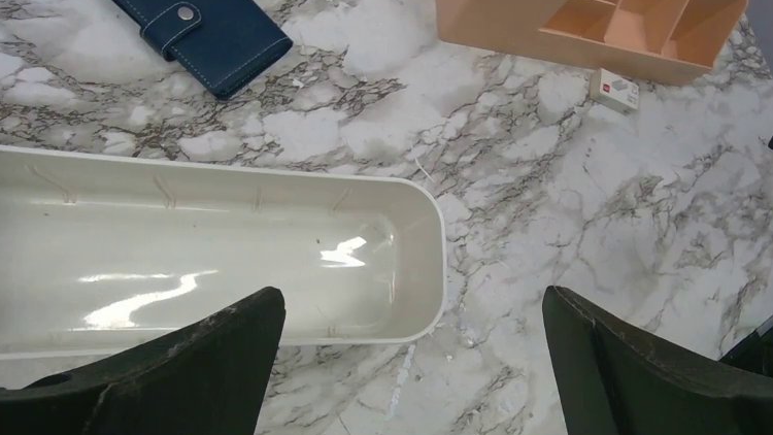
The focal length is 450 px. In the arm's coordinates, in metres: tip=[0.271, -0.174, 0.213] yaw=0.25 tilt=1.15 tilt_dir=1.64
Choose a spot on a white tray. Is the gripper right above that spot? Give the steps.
White tray: pixel (139, 240)
Spot straight below the gripper: (322, 325)
Offset right in the picture ≈ -0.121 m
Offset up in the picture ≈ 0.051 m
Picture right, in the arm's axes = (cos(yaw), sin(yaw)) = (cos(0.25), sin(0.25)) = (0.969, 0.247)
Picture up, in the arm's axes = (-sin(yaw), cos(yaw)) = (-0.247, 0.969)
Move = offset right × picture right + offset up × picture up = -0.121 × (0.969, 0.247) + 0.051 × (-0.247, 0.969) = (-0.130, 0.020) m
New position = tip + move = (0.271, -0.174) + (-0.130, 0.020) = (0.141, -0.154) m
Length of the move = √((-0.130)² + 0.020²) = 0.132 m
Lined up (within 0.02 m)? 0.132 ≥ 0.02, so no
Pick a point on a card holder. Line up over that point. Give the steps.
Card holder: pixel (206, 26)
Spot straight below the gripper: (322, 325)
Offset right in the picture ≈ -0.098 m
Offset up in the picture ≈ 0.206 m
Picture right, in the arm's axes = (cos(yaw), sin(yaw)) = (cos(0.25), sin(0.25)) = (0.969, 0.247)
Picture up, in the arm's axes = (-sin(yaw), cos(yaw)) = (-0.247, 0.969)
Move = offset right × picture right + offset up × picture up = -0.098 × (0.969, 0.247) + 0.206 × (-0.247, 0.969) = (-0.146, 0.175) m
New position = tip + move = (0.271, -0.174) + (-0.146, 0.175) = (0.125, 0.001) m
Length of the move = √((-0.146)² + 0.175²) = 0.228 m
Lined up before moving (within 0.02 m)? 0.228 ≥ 0.02, so no
